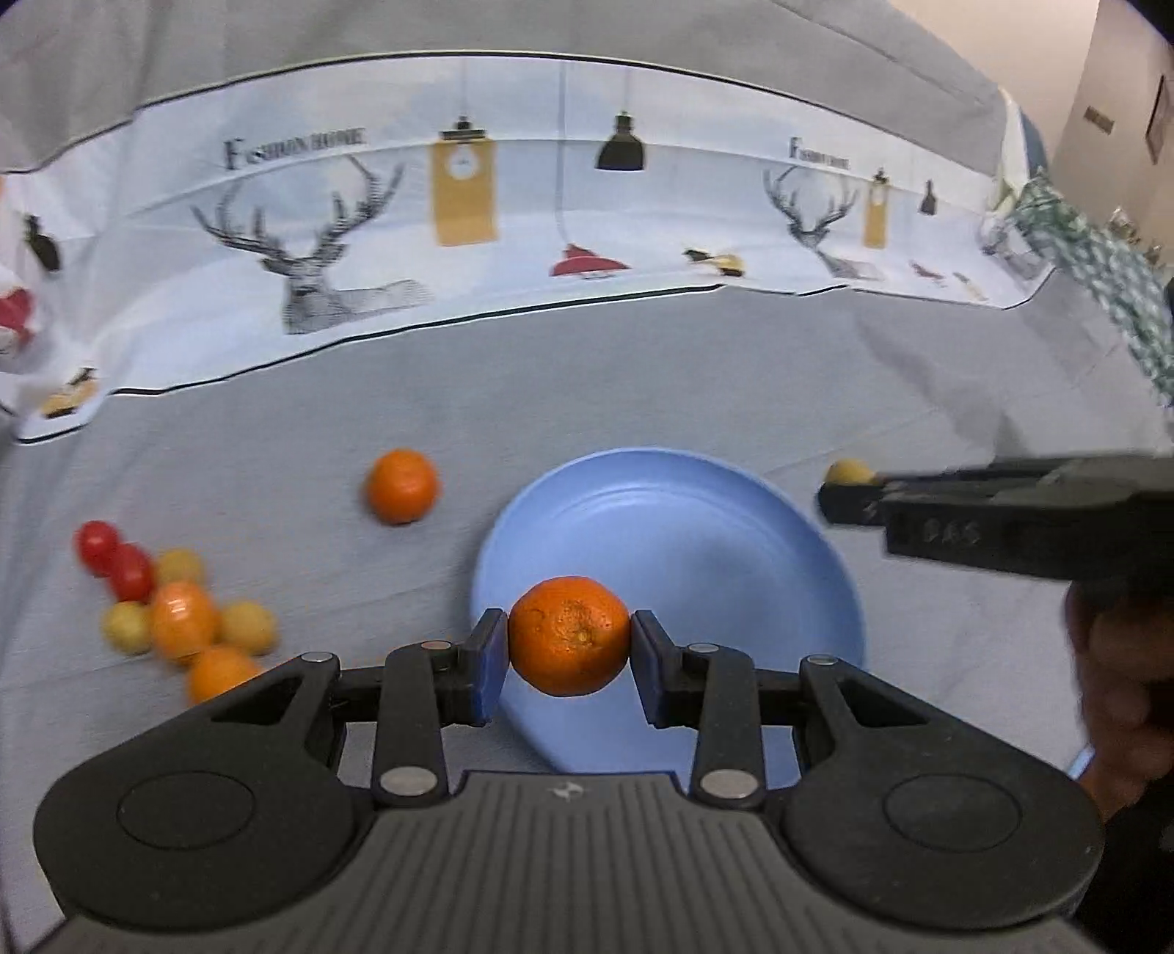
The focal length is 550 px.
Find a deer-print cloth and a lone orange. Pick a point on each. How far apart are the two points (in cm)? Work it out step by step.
Deer-print cloth: pixel (514, 221), depth ≈ 50.3 cm
Lone orange: pixel (402, 485), depth ≈ 28.1 cm
Difference across the image ≈ 27.2 cm
Depth difference = 50.3 − 28.1 = 22.2 cm
Distance = √(difference across the image² + depth difference²) = √(27.2² + 22.2²) = 35.1 cm
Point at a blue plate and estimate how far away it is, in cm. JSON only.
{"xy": [698, 536], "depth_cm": 31.0}
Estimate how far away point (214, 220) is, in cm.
36.6
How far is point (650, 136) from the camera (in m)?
0.495
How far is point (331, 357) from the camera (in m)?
0.368
